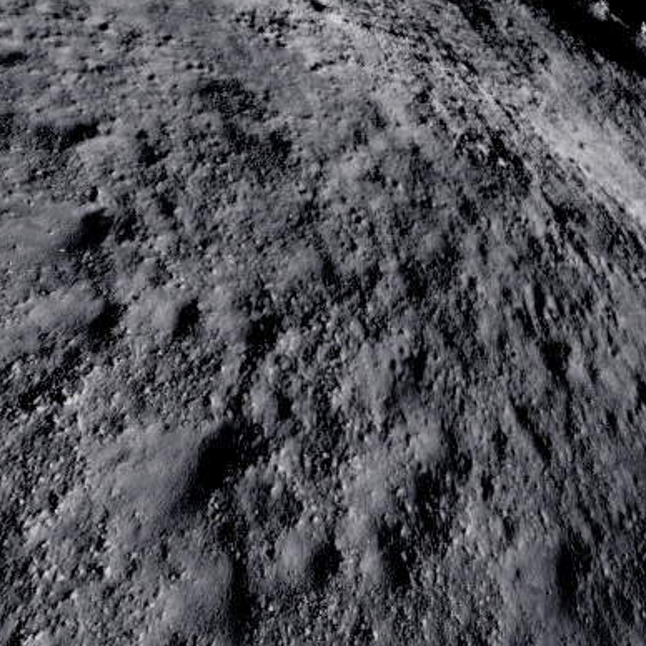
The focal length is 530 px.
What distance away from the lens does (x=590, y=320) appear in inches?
539

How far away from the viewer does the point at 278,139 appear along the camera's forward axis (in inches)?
500

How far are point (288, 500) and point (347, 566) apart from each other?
3.78 feet

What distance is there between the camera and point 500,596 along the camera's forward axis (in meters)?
7.54

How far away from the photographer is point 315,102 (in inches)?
580

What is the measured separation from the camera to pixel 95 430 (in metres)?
6.96

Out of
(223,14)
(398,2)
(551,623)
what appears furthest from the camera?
(398,2)

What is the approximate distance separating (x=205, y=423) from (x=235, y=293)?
2.45 m

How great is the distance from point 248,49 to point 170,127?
5.35 metres

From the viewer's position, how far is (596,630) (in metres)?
7.75

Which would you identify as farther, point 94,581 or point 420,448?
point 420,448

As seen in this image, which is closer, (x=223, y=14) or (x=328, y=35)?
(x=223, y=14)

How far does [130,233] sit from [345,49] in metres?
13.4

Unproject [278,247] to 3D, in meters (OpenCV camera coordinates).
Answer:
(-0.77, -1.45, 10.30)

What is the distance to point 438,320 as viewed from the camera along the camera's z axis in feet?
36.0

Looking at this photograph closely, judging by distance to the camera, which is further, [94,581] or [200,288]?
[200,288]

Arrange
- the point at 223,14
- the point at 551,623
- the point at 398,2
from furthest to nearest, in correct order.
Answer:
the point at 398,2
the point at 223,14
the point at 551,623

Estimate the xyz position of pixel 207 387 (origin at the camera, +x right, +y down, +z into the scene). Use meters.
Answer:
(-1.59, 0.90, 7.90)

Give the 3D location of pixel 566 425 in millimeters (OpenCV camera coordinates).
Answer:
(5075, 2120, 10477)

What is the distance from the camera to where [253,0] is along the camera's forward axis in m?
17.4

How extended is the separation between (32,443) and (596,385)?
11.0 m

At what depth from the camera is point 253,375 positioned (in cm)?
832

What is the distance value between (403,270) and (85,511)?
298 inches
